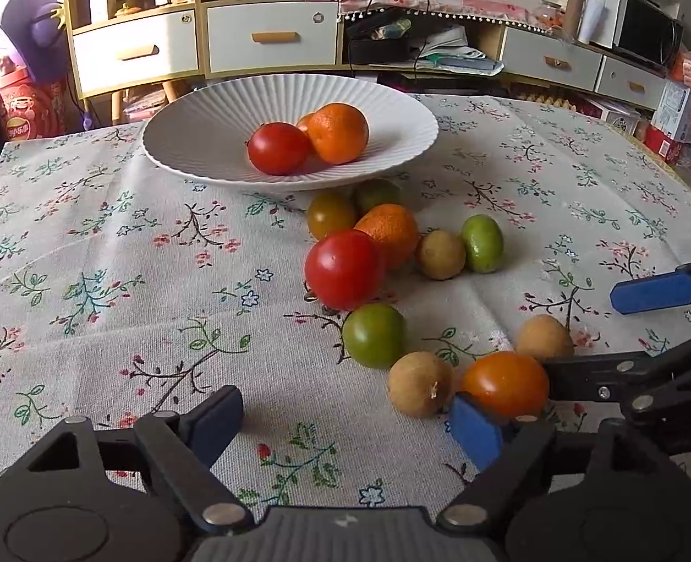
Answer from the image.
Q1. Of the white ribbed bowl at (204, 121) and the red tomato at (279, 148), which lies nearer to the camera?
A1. red tomato

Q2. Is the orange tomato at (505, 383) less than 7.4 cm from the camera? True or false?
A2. false

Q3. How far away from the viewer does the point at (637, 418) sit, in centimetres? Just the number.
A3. 9.2

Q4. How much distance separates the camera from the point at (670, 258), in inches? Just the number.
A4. 9.3

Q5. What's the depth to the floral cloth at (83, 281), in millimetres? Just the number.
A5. 199

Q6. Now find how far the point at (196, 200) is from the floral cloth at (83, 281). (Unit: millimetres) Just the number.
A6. 91

